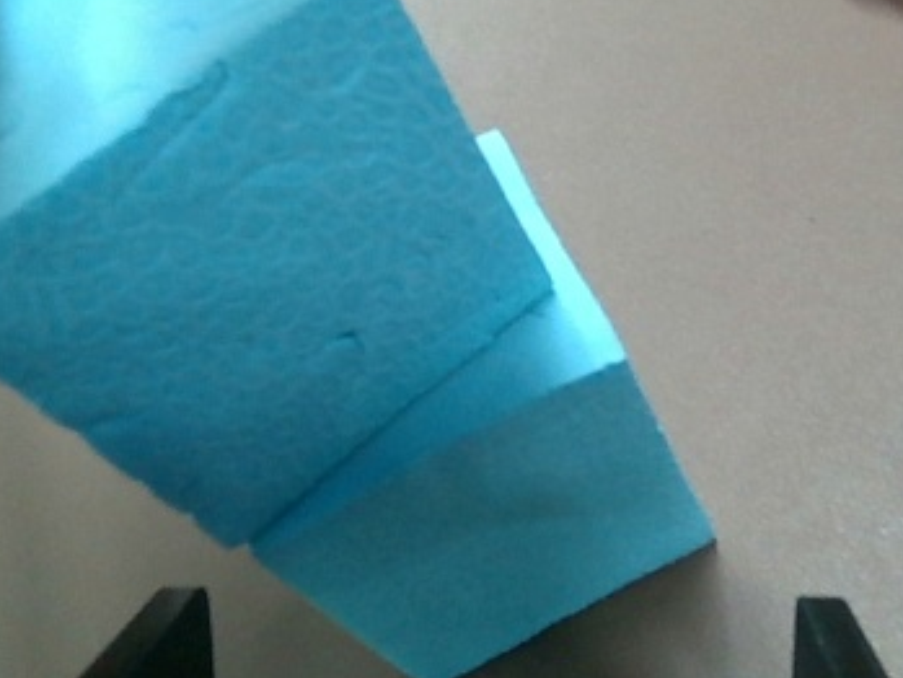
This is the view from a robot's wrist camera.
The alignment correction needed for the blue block at [184, 190] in the tool frame is 0.03 m left and 0.07 m up.
